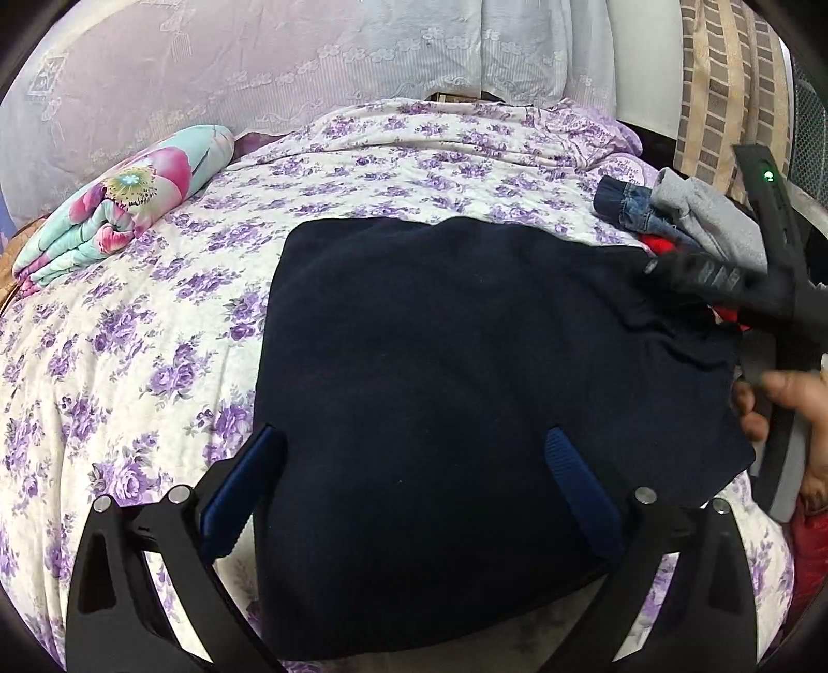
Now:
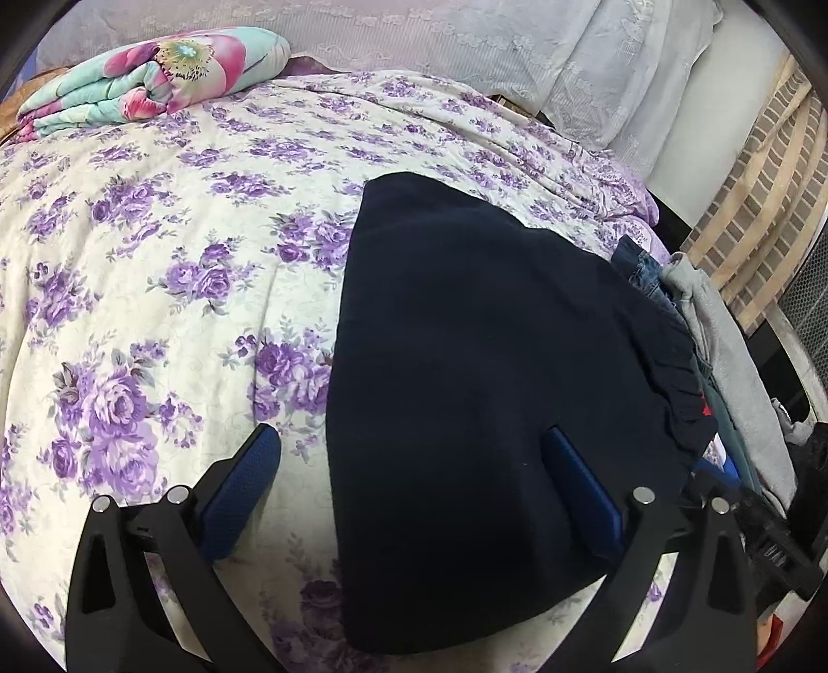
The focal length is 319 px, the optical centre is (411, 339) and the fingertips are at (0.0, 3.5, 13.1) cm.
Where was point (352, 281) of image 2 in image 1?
[269, 343]
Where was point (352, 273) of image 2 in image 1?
[268, 336]
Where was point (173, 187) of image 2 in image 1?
[150, 305]
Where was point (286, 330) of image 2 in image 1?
[233, 394]
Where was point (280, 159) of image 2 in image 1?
[234, 245]
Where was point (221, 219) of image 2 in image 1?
[186, 321]
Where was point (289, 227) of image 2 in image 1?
[239, 309]
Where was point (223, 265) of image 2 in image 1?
[188, 360]
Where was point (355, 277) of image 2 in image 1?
[270, 339]
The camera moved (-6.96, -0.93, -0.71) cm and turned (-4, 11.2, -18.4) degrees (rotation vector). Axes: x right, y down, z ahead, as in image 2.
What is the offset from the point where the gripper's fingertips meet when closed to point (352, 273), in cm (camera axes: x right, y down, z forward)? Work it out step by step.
Same point in image 1: (268, 336)
Lens distortion: small
Corrected for the turn = (268, 336) rotated by (4, -11.2, 18.4) degrees = (198, 251)
Parallax in x = 198 - 352 = -154 px
Pixels from centre = 198 - 411 = -213 px
Depth = (focal length * move right - pixels from centre * move ahead) / parallax = (319 * (-6.96) - (-213) * (-0.71)) / (-154) = (-2220.24 - 151.23) / (-154) = -2371.47 / (-154) = 15.4 cm
Right of the camera ~ -3.0 cm
Down from the camera ~ -3.3 cm
From the fingertips = (right, down, depth) - fingertips = (-3.0, -3.3, 15.4) - (0.0, 3.5, 13.1) = (-3.0, -6.8, 2.3) cm
Between the fingers? no
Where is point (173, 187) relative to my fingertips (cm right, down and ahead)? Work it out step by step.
Same point in image 1: (150, 305)
Lens distortion: too large to triangulate
Estimated depth ~ 16.6 cm
Right of the camera ~ -17.6 cm
Down from the camera ~ -11.3 cm
From the fingertips = (right, down, depth) - fingertips = (-17.6, -11.3, 16.6) - (0.0, 3.5, 13.1) = (-17.6, -14.8, 3.5) cm
Between the fingers? no
